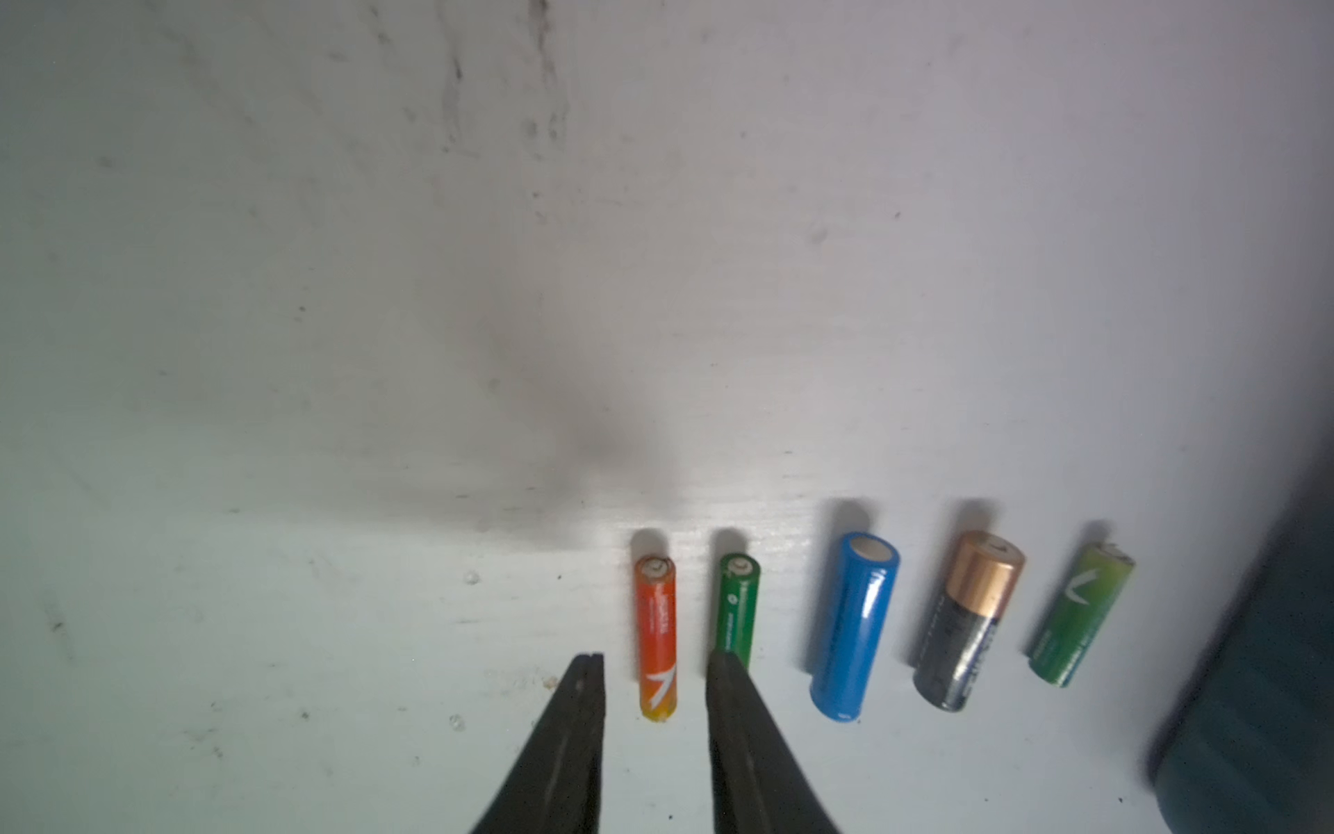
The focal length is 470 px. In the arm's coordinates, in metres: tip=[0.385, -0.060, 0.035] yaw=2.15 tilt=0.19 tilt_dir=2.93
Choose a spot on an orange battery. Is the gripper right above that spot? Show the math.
Orange battery: pixel (657, 635)
Where the gripper would land: (652, 612)
Error right in the image ≈ 0.001 m
Error up in the image ≈ -0.006 m
Image right, in the arm's axes = (cos(yaw), sin(yaw)) = (cos(2.15), sin(2.15)) = (-0.547, 0.837)
Image up, in the arm's axes = (-sin(yaw), cos(yaw)) = (-0.837, -0.547)
Move = error right × image right + error up × image up = 0.001 × (-0.547, 0.837) + (-0.006) × (-0.837, -0.547) = (0.004, 0.004) m
Target = tip + move = (0.385, -0.060) + (0.004, 0.004) = (0.389, -0.056) m
Length of the move = √(0.004² + 0.004²) = 0.006 m
Lined up (within 0.02 m)? 0.006 < 0.02, so yes
